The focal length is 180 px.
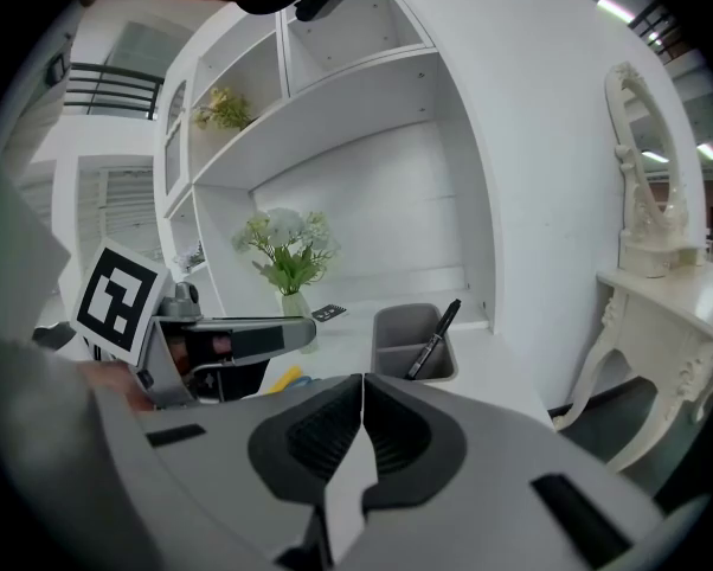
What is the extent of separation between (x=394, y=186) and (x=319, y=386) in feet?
1.73

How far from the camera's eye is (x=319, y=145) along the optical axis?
0.45 meters

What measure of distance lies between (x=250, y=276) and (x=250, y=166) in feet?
1.23

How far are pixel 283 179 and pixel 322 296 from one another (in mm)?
450

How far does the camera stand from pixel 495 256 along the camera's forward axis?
0.23 metres

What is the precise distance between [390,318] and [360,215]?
1.232 feet

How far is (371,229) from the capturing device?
0.53 m

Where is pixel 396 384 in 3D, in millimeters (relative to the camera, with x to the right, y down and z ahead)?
(21, 53, 87)

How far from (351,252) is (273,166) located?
1.291 ft

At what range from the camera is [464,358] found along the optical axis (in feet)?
0.79

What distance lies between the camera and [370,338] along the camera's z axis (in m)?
0.36

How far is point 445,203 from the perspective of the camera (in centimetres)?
43.6

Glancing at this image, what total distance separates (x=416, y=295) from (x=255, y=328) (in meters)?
0.45

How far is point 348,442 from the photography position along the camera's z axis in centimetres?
8.6

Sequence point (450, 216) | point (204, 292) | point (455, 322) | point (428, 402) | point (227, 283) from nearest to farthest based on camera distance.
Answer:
point (428, 402) → point (455, 322) → point (450, 216) → point (227, 283) → point (204, 292)

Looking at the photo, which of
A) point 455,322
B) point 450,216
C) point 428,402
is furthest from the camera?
point 450,216

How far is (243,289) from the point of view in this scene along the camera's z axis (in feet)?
1.89

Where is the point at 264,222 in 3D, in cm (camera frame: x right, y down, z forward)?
(-11.6, -8.0, 20.6)

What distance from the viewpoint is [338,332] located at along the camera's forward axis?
399mm

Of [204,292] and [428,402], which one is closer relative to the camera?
[428,402]

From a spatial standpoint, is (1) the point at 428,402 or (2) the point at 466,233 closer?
(1) the point at 428,402

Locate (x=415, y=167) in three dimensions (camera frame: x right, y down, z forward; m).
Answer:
(0.162, -0.331, 0.434)

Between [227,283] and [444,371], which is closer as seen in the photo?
[444,371]
